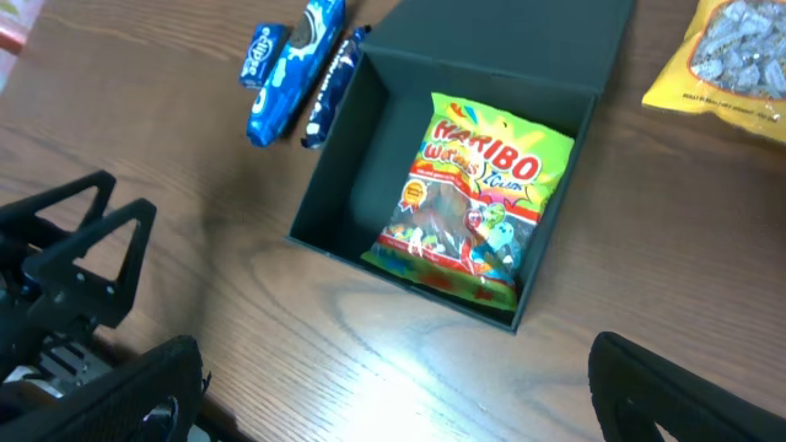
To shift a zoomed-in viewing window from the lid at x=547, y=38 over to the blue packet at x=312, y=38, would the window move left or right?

left

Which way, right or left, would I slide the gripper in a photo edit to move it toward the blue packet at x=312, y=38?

left

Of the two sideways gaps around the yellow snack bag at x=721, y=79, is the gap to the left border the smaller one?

no

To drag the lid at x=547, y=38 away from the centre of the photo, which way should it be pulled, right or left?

right

